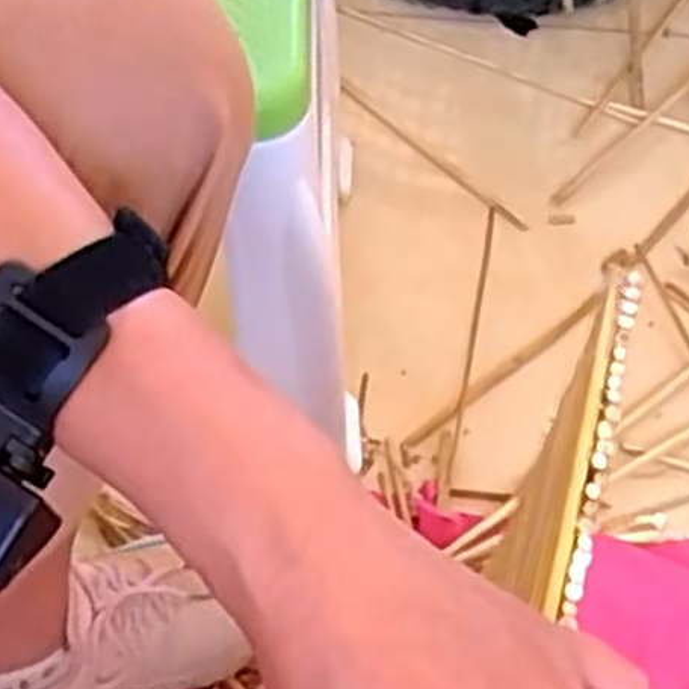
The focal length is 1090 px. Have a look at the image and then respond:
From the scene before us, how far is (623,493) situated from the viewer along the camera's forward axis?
0.763 metres

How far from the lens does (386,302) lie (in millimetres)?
804

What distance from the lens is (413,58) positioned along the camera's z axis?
1020 millimetres

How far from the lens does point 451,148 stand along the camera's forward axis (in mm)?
1103

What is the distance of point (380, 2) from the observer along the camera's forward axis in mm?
1013

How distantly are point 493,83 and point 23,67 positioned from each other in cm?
70.5

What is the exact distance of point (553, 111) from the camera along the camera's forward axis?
38.62 inches

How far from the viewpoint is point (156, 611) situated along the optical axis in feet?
2.097

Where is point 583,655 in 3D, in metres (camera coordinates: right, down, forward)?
(0.069, 0.089, 0.323)

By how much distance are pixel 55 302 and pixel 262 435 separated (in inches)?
2.60

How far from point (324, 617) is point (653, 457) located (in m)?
0.538

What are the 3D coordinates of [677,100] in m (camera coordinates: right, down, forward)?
(0.294, -0.216, 0.953)

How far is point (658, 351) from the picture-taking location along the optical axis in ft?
2.686

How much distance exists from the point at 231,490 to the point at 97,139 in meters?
0.136

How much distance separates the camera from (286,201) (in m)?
0.546

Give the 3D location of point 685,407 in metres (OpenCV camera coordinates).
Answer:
(0.247, 0.044, 0.797)

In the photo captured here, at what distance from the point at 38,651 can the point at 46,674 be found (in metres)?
0.018
